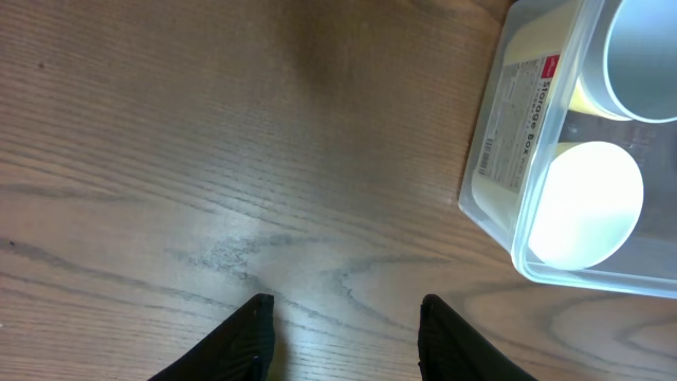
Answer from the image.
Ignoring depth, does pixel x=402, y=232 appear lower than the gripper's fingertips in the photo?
no
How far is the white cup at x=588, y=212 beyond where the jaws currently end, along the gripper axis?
approximately 10.5 cm
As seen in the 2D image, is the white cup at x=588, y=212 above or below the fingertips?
above
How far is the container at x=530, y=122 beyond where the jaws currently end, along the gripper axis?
approximately 12.3 cm
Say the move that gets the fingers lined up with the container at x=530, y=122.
right: 10.9 cm, then up: 2.3 cm
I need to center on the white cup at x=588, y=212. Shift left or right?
right
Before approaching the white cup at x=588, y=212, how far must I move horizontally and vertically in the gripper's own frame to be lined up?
right: 14.6 cm, then down: 2.5 cm
